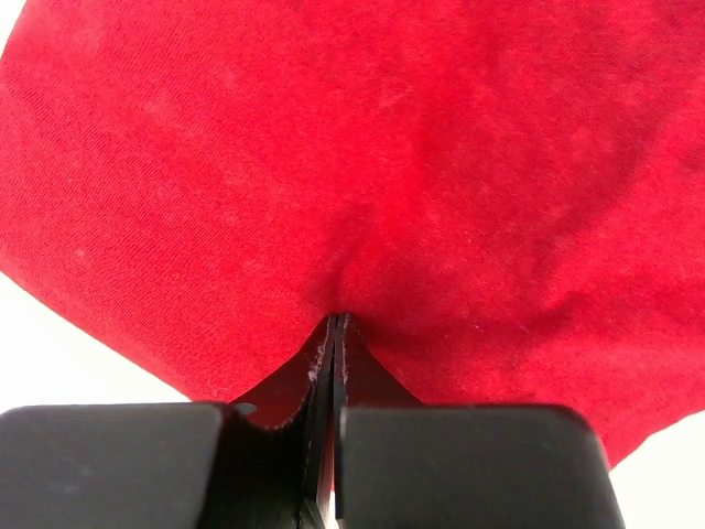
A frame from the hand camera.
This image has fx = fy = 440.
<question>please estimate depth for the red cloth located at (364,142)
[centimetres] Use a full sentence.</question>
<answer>Seen from the camera, the red cloth located at (364,142) lies at a depth of 11.9 cm.</answer>
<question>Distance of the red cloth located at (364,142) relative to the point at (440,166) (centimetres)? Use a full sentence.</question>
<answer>Measured point to point, the point at (440,166) and the red cloth located at (364,142) are 2.2 cm apart.</answer>
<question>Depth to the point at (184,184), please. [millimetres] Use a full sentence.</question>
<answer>The point at (184,184) is at a depth of 127 mm.</answer>
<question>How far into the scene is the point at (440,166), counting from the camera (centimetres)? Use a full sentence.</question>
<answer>Looking through the camera, the point at (440,166) is about 12.0 cm away.</answer>
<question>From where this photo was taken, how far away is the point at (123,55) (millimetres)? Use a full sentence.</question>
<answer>The distance between the lens and the point at (123,55) is 112 mm.</answer>
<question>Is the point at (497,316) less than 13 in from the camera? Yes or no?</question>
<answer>Yes</answer>
